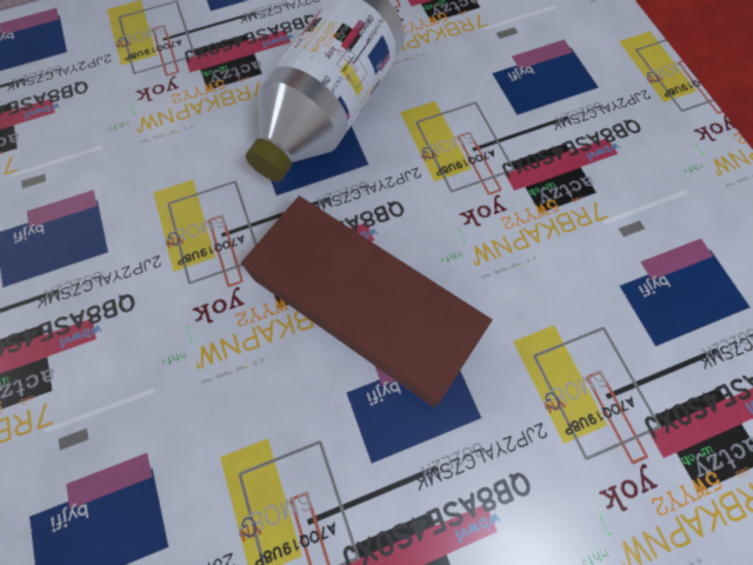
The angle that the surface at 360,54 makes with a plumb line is 45 deg.
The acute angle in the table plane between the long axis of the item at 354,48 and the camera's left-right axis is 62 deg.
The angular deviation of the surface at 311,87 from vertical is 69 deg.
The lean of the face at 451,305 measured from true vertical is 90 deg.
